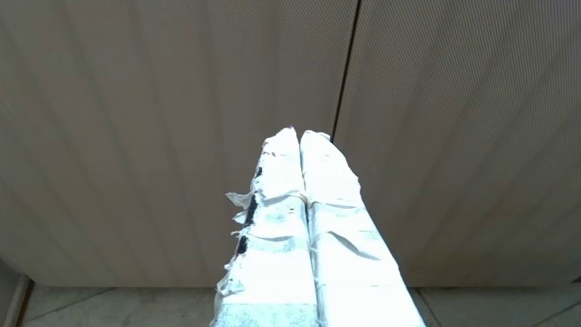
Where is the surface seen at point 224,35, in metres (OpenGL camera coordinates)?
(-0.044, 0.085, -0.296)

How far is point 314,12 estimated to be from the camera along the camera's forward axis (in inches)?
11.22

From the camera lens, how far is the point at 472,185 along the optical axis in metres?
0.466

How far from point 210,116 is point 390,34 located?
15.1 cm

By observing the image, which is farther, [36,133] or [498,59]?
[36,133]

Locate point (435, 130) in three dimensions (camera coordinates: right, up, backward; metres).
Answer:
(0.123, 0.028, -0.390)

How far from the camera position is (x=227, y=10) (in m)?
0.281

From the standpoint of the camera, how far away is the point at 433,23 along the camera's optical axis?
0.976ft

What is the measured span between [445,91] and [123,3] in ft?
0.784

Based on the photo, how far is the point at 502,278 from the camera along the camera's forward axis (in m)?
0.692

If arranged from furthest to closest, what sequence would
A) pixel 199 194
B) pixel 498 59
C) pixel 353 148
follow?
pixel 199 194
pixel 353 148
pixel 498 59

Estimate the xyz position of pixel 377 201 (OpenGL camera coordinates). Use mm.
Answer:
(93, -41, -488)

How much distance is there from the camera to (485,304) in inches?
29.88

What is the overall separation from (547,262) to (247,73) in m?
0.544

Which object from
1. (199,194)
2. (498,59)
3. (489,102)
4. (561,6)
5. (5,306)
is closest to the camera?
(561,6)

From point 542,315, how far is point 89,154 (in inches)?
29.20

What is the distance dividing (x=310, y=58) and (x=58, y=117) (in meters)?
0.213

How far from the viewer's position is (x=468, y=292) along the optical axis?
77.0 centimetres

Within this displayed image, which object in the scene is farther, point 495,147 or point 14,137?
point 495,147

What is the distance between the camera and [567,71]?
0.340 meters

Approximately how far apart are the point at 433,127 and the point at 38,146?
1.141 feet

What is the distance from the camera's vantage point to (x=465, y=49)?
318mm
